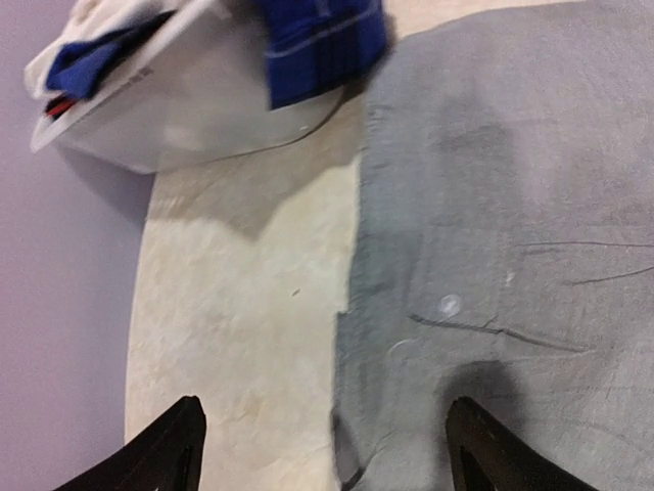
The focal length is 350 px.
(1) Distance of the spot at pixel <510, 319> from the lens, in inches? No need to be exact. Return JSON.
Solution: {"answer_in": 6}
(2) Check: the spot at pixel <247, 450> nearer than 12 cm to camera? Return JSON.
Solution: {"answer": false}
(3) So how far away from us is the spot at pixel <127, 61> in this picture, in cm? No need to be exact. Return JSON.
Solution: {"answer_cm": 14}
